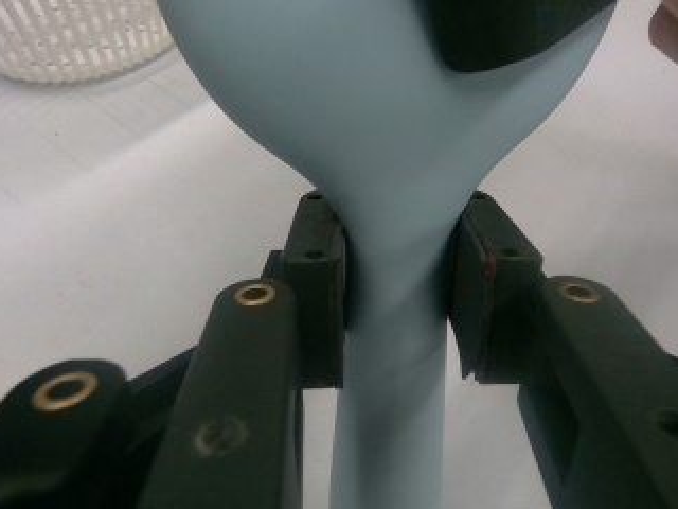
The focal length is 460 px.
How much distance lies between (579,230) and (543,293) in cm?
18.2

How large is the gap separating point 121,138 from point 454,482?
0.220m

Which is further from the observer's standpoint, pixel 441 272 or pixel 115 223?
pixel 115 223

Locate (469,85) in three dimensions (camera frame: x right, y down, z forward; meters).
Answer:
(0.021, -0.027, 0.073)

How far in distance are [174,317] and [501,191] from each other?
0.171 metres

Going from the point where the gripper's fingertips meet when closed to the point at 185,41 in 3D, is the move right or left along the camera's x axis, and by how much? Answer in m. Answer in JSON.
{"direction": "left", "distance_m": 0.036}

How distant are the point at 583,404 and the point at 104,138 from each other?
246mm

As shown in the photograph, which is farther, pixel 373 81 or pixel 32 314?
pixel 32 314

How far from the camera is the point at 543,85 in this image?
7.7cm

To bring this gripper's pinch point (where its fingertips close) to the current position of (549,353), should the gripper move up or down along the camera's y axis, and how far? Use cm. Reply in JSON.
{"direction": "down", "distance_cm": 1.9}

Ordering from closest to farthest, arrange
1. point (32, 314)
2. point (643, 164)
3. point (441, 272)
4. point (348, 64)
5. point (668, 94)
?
point (348, 64) → point (441, 272) → point (32, 314) → point (643, 164) → point (668, 94)

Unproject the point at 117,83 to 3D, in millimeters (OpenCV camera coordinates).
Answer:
(-120, -93, 258)

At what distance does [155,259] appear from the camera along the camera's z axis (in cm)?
20.4

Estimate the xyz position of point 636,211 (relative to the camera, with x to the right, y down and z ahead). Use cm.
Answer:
(16.3, -2.4, 24.0)

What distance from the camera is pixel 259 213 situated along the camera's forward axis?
22.1 centimetres

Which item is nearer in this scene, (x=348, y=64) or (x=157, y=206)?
(x=348, y=64)

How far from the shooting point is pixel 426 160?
81 millimetres

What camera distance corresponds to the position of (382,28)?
0.224ft

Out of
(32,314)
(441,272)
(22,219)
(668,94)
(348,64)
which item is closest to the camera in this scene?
(348,64)

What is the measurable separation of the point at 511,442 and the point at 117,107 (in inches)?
9.81

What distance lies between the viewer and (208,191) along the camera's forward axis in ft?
0.741

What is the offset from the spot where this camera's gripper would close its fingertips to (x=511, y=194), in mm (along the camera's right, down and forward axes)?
(80, -28, 132)

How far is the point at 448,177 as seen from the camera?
3.32 inches

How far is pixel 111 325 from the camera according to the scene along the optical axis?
0.188 metres

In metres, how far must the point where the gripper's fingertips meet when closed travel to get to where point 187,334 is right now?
0.114

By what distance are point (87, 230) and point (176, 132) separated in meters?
0.068

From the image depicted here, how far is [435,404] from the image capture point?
0.324 feet
